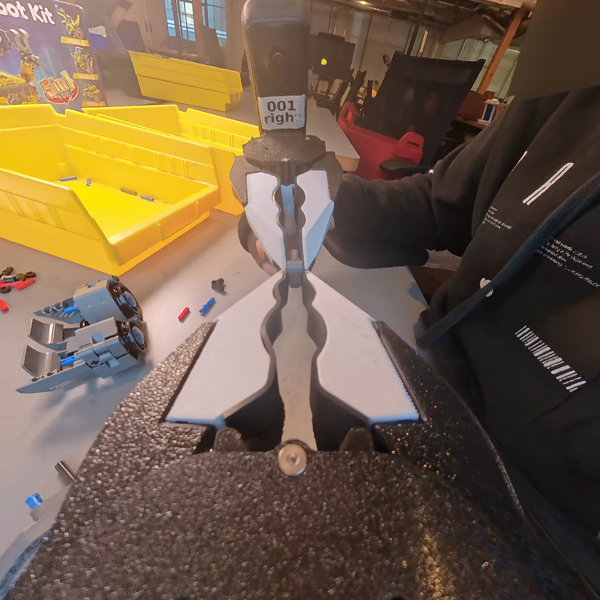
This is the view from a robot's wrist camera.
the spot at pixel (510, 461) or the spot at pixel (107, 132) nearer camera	spot at pixel (510, 461)
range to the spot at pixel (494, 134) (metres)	0.281
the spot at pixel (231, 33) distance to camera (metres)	4.023
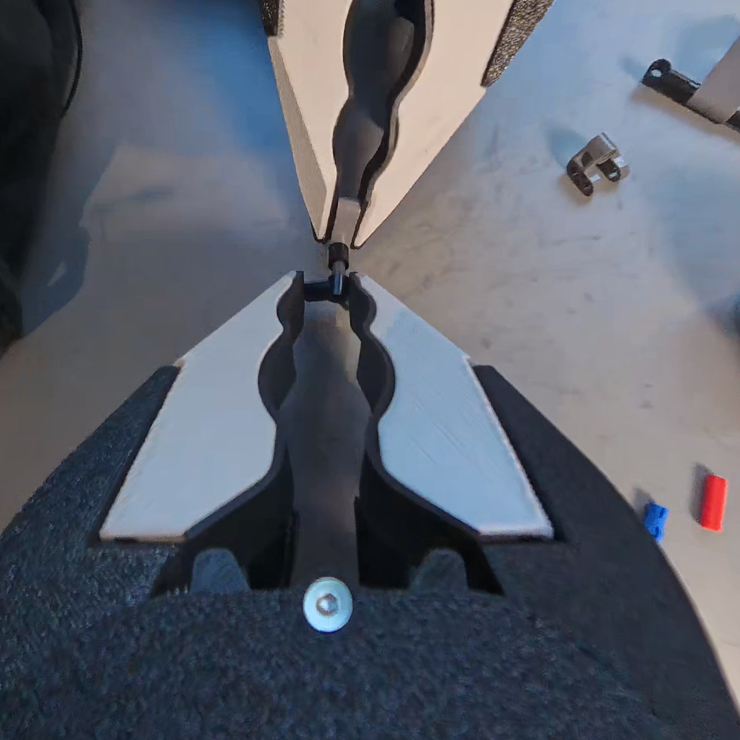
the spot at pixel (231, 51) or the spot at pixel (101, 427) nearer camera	spot at pixel (101, 427)
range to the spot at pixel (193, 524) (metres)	0.065
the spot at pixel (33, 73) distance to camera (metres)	0.157
